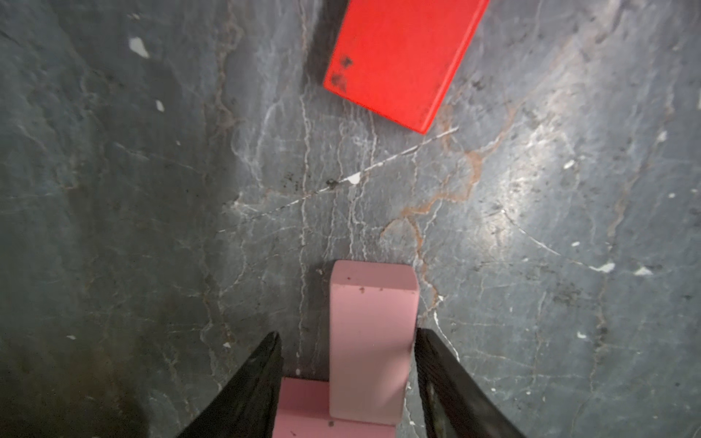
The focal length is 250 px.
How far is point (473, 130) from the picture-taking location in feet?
0.250

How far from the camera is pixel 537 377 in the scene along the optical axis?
10.3 cm

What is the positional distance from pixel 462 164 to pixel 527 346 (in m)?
0.078

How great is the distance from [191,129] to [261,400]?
88mm

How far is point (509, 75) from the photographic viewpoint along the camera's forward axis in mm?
71

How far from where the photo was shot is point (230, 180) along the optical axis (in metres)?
0.088

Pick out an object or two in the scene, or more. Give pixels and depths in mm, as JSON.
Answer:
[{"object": "pink block", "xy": [373, 304], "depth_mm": 81}]

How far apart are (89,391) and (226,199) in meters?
0.138

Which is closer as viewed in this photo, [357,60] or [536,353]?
[357,60]

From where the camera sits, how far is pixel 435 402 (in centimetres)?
6.9

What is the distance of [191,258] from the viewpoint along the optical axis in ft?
0.325

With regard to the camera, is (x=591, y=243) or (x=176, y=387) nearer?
(x=591, y=243)

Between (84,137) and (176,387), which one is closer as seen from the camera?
(84,137)

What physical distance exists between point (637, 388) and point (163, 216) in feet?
0.666

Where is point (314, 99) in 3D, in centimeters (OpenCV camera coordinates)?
(-1.1, -3.3, 7.7)

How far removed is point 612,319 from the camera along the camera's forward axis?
0.092 m

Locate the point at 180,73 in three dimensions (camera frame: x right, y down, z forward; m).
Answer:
(-0.054, -0.041, 0.078)

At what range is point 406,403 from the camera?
0.375ft
